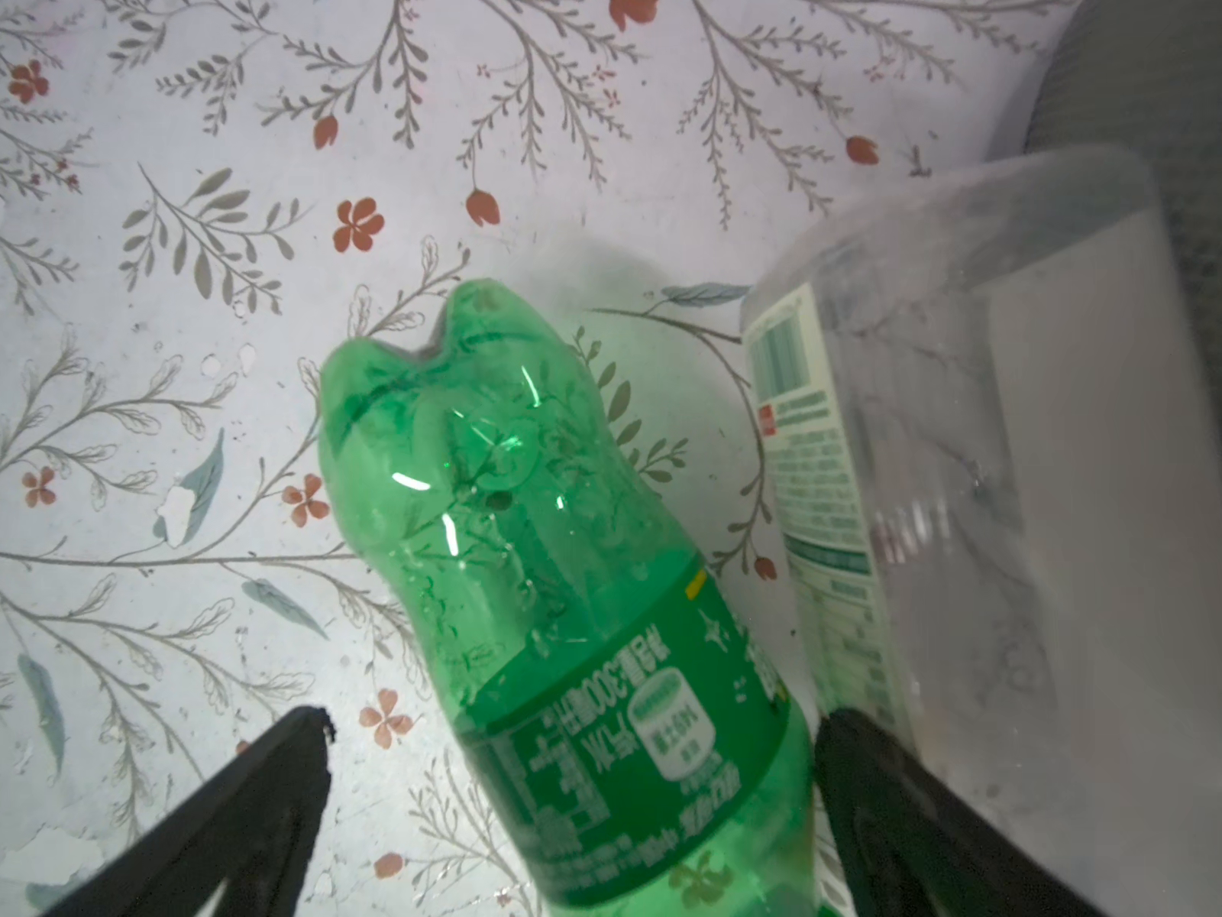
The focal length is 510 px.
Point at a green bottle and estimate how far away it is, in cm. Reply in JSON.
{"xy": [619, 708], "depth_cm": 8.0}
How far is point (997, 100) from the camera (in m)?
0.145
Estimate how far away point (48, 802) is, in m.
0.149
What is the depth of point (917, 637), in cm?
13.1
